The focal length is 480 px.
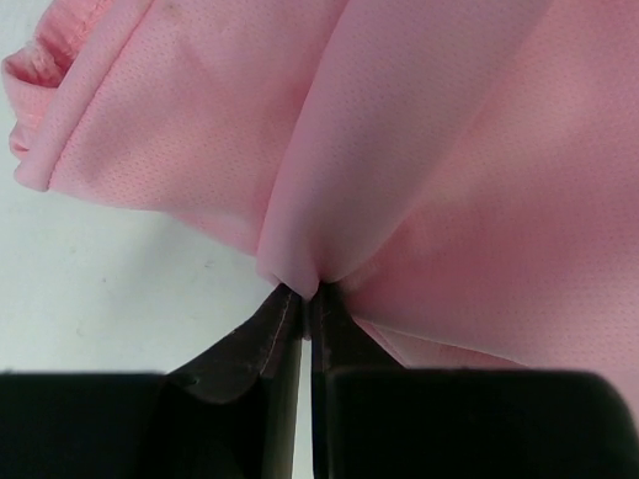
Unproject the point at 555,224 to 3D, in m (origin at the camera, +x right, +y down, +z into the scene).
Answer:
(0.066, -0.004, 0.132)

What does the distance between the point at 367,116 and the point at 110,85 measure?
6.8 cm

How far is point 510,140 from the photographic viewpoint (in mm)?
130

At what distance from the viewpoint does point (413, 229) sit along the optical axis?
0.461 feet

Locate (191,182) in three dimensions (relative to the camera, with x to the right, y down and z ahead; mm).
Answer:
(-36, -16, 137)

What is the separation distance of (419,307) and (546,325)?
36 mm

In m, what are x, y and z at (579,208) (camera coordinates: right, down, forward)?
(0.071, -0.008, 0.130)

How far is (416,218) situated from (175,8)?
0.086m

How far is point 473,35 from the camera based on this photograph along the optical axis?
11.5 cm

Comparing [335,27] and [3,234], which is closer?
[335,27]

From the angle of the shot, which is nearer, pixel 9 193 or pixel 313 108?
pixel 313 108

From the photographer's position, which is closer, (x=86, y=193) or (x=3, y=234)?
(x=86, y=193)

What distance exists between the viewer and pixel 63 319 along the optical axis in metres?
0.172

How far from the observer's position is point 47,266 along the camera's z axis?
0.162 m

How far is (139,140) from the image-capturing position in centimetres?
13.1

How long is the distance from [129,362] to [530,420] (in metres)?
0.170

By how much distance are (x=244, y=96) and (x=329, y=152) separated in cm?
2.8

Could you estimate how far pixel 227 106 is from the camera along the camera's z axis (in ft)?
0.430

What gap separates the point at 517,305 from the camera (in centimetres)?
13.6

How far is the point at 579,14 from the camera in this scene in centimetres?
11.7

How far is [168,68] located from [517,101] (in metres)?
0.093
